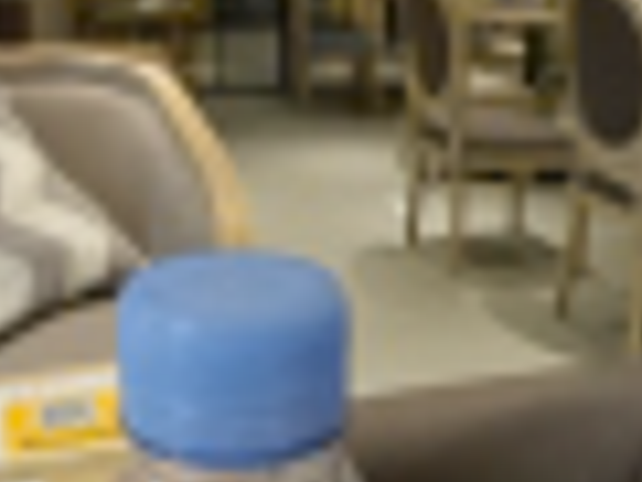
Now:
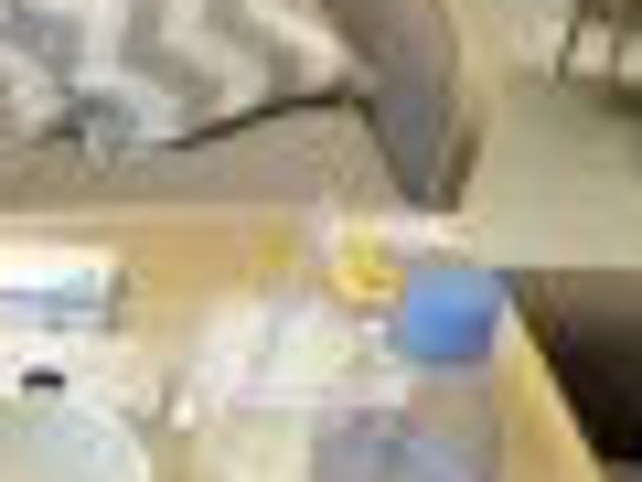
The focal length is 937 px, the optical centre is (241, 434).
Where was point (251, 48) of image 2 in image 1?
[12, 250]
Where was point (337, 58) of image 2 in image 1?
[106, 248]
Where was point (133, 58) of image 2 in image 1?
out of view
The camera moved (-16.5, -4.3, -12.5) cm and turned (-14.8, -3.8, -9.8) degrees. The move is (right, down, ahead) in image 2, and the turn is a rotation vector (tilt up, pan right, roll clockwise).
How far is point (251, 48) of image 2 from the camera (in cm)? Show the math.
Match in image 1: (12, 250)
Lens distortion: too large to triangulate
Depth ≈ 121.4 cm
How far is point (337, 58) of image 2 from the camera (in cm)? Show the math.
Match in image 1: (106, 248)
Lens distortion: too large to triangulate
Depth ≈ 126.4 cm
